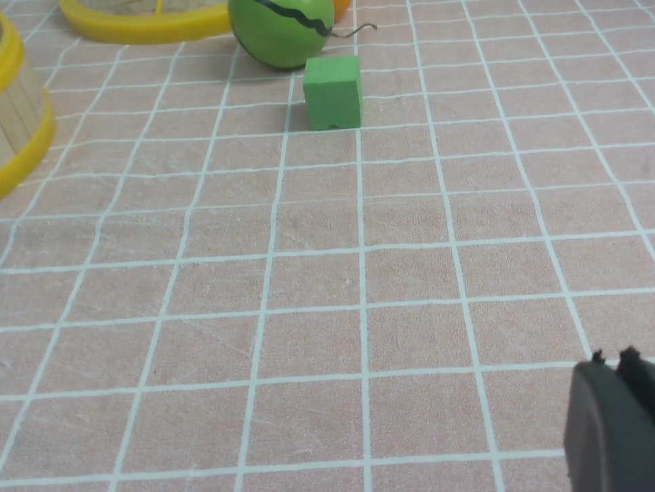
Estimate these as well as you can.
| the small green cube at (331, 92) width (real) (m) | 0.036 |
